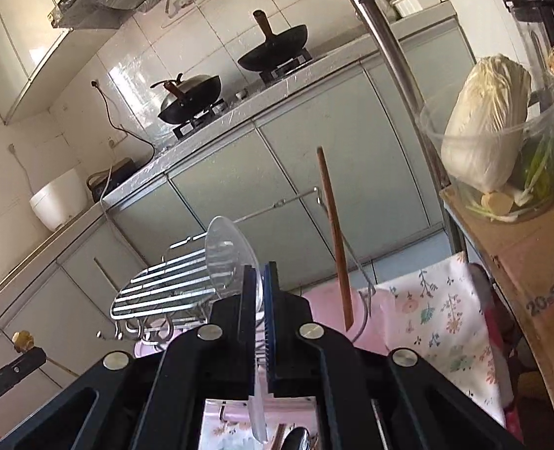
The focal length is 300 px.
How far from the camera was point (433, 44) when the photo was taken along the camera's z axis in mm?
728

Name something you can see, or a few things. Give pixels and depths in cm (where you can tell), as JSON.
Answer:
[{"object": "floral cloth", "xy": [443, 313], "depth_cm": 32.1}, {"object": "cabbage", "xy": [487, 121], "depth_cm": 29.9}, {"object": "wire utensil rack", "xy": [168, 288]}, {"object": "dark spoon", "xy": [296, 445], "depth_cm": 27.5}, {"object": "wooden chopstick", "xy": [335, 239]}, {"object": "clear plastic spoon", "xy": [227, 259]}]

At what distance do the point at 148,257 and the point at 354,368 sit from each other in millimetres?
1377

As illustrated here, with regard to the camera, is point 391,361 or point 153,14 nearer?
point 391,361

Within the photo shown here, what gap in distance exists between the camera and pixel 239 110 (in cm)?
91.3

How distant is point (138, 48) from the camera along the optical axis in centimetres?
131.5

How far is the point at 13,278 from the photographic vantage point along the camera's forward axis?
690mm

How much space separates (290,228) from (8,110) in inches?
67.83

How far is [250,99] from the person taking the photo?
2.926 ft

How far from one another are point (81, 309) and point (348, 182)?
1.063m

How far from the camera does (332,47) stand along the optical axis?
48.97 inches

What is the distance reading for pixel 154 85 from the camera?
1.331 m

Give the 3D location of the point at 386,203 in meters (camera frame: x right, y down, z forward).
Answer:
(0.395, -0.072, 1.038)

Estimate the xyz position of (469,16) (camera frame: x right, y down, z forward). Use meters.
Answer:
(0.587, -0.588, 0.597)

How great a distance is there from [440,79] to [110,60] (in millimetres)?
1657

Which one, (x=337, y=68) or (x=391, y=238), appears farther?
(x=391, y=238)

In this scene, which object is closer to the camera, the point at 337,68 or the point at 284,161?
the point at 337,68

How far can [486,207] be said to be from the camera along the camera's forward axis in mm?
352
